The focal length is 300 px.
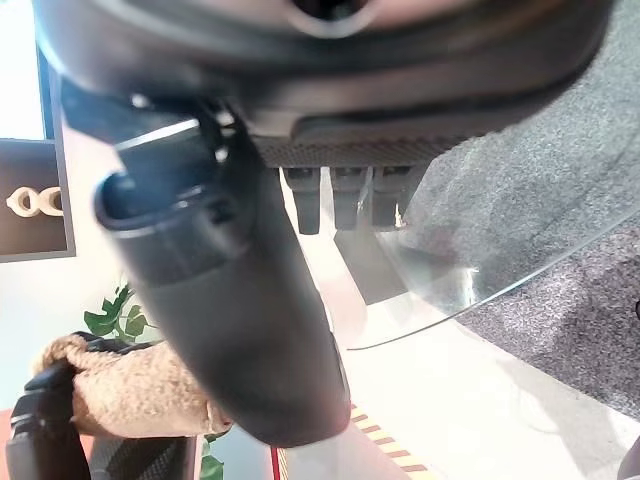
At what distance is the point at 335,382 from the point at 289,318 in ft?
0.12

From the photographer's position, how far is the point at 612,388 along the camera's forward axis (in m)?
0.47

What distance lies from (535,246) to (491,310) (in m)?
0.15

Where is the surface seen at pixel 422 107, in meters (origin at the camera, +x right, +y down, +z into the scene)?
(0.019, -0.025, 0.053)

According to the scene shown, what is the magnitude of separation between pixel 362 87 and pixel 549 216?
2.134 feet

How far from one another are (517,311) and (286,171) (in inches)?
25.67

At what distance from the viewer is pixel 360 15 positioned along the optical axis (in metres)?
0.04

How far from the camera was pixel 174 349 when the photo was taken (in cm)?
7.3

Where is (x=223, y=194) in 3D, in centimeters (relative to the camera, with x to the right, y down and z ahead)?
(-1.8, -1.1, 6.0)

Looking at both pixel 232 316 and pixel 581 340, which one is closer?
pixel 232 316

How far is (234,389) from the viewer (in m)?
0.08

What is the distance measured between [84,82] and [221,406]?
0.08 metres

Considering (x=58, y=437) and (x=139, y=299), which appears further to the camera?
(x=58, y=437)

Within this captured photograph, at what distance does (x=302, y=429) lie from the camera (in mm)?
99

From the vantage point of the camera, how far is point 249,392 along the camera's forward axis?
0.09 meters

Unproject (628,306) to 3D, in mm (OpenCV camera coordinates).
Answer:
(472, 87, 452)

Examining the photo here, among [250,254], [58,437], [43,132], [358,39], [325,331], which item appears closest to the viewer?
[358,39]

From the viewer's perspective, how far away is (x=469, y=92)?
50 millimetres

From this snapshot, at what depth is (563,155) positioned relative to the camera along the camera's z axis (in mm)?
527

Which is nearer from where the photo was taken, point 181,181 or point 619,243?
point 181,181

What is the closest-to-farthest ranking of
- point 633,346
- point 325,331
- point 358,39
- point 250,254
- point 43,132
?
point 358,39 → point 250,254 → point 325,331 → point 633,346 → point 43,132

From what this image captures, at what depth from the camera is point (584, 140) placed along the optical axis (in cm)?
50.1

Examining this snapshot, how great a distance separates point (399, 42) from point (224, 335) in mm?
67
